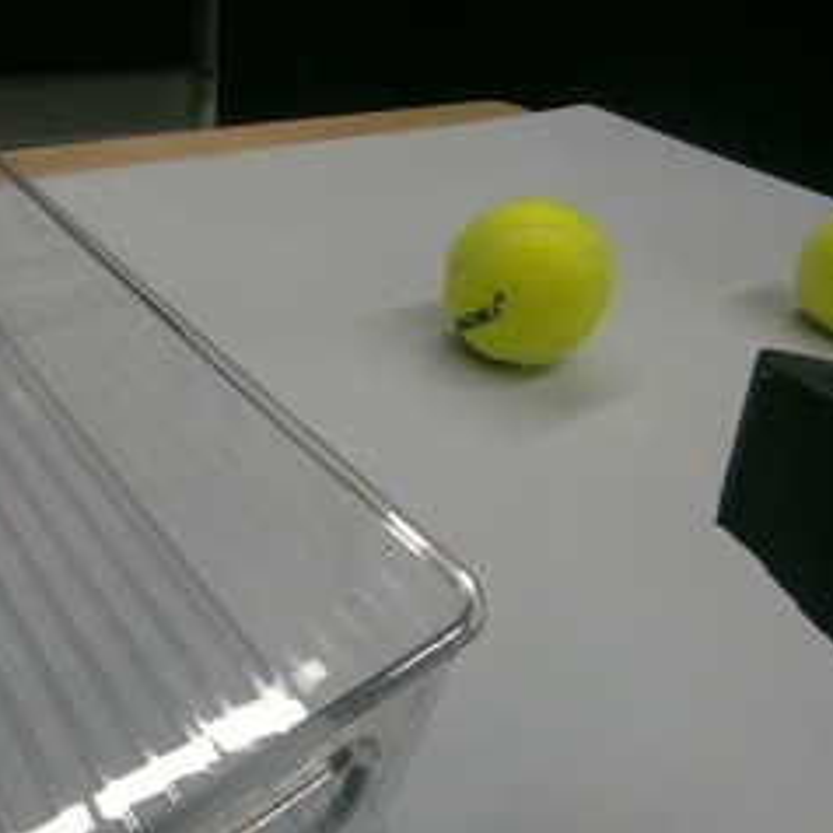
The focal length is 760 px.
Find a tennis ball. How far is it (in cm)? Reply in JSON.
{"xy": [526, 257], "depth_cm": 28.4}
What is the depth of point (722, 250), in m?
0.462
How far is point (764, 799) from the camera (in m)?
0.177
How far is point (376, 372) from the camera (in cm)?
30.5
